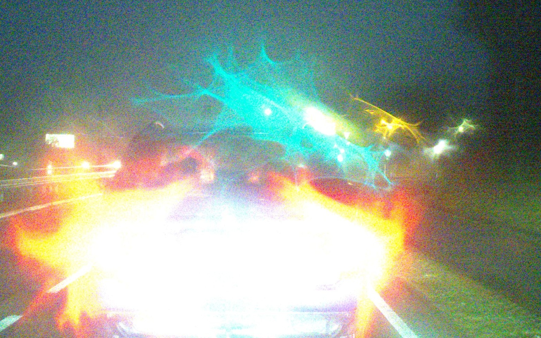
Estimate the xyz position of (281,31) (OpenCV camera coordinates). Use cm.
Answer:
(7, -81, 717)

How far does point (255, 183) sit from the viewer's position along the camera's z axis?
23.9 feet

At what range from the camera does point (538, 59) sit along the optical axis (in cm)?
3558

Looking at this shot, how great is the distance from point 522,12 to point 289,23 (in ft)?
95.5

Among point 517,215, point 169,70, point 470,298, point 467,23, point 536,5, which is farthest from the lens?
point 467,23

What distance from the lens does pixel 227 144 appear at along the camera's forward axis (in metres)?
7.51

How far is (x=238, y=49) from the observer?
721 centimetres

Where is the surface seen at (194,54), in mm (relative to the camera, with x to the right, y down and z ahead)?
(-456, -692, 7295)

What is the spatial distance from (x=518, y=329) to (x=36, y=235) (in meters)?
4.51

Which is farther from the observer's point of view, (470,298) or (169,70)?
(470,298)

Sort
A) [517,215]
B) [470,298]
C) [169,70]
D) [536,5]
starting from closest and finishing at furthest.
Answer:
[169,70] < [470,298] < [517,215] < [536,5]

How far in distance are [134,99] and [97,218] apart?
759mm

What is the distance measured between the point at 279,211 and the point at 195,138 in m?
0.72

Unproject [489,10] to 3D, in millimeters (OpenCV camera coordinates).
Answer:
(7097, -5122, 39258)

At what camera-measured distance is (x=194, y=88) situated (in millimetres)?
7297

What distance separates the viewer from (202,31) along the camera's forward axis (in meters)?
7.38

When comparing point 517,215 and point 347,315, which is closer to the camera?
point 347,315

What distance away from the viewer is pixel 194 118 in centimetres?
730

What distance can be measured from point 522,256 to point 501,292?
5.41 meters

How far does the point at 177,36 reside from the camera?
7.31 m

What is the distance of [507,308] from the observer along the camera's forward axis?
11291 millimetres

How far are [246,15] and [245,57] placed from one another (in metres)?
0.26

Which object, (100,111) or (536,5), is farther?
(536,5)
